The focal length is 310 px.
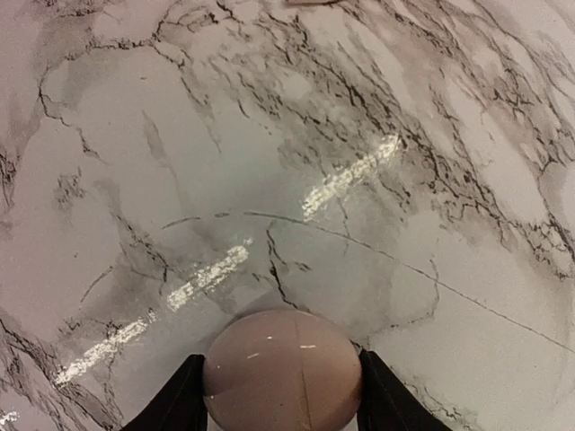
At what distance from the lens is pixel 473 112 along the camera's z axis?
0.105 metres

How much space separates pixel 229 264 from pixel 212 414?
0.163ft

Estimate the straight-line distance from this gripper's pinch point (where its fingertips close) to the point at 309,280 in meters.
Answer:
0.032

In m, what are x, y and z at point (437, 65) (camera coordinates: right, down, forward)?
(0.065, -0.060, 0.106)

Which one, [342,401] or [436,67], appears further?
[436,67]

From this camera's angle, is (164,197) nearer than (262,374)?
No

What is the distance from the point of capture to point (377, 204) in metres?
0.104

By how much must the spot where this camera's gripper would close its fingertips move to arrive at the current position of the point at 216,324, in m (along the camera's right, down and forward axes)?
(-0.023, -0.013, 0.009)

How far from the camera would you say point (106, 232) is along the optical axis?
0.339 feet

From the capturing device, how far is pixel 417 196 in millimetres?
104

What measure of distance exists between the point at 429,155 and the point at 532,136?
0.198 feet

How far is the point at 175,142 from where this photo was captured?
0.104 meters

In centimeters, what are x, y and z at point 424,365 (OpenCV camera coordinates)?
(5.6, 5.9, 10.2)

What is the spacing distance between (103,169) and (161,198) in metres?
0.028

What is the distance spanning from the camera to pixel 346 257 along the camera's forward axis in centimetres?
10.3

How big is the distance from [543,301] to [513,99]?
0.307 feet

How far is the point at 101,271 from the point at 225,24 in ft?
0.352

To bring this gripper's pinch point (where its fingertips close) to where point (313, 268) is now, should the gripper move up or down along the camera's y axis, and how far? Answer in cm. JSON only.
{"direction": "up", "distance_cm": 3.3}

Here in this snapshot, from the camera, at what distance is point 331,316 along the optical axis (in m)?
0.103

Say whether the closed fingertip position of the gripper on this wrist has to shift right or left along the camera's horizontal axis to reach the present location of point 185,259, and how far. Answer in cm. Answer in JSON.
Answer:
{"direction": "left", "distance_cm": 3.4}

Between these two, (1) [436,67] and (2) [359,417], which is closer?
(2) [359,417]

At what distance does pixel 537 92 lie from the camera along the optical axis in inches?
4.17

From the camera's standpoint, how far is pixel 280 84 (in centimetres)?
10.5

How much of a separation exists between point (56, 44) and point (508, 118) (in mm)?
211

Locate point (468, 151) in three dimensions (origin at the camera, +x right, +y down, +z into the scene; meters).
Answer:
(0.074, -0.024, 0.105)
